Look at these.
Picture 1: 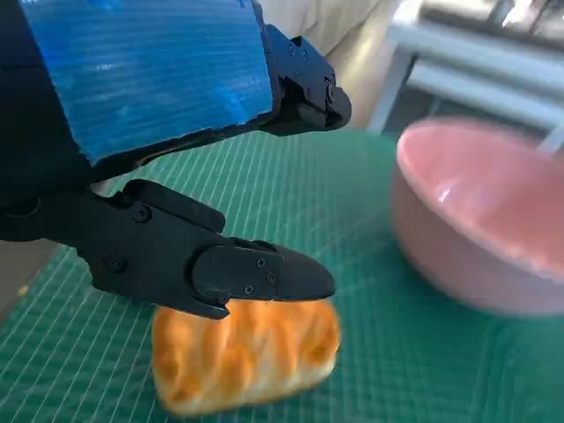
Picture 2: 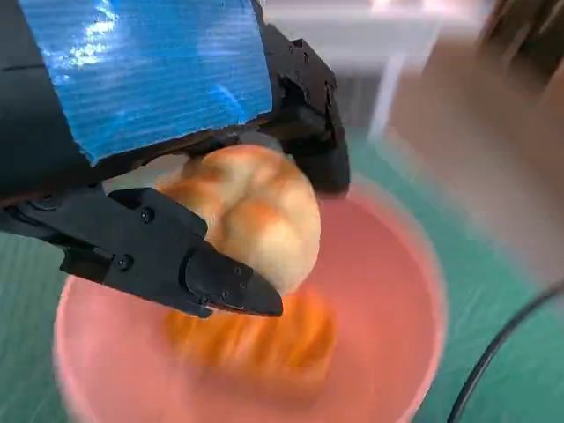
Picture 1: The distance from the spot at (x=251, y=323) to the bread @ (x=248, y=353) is 1.6 cm.
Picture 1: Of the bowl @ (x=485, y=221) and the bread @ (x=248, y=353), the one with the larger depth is the bowl.
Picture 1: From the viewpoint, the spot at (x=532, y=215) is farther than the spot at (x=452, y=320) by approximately 5.2 cm.
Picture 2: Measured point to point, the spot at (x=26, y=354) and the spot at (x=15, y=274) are 8.4 cm apart.
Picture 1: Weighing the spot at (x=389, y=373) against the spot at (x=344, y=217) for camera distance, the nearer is the spot at (x=389, y=373).
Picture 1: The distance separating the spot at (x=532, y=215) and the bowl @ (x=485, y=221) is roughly 4.1 cm.
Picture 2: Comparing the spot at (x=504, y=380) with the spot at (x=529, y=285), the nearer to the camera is the spot at (x=504, y=380).
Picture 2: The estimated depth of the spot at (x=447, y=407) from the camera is 23.1 cm.
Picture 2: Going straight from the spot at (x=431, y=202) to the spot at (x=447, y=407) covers 22.3 cm.
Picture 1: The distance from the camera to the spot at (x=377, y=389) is 22.6 cm.
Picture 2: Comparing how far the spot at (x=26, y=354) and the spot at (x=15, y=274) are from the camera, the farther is the spot at (x=15, y=274).
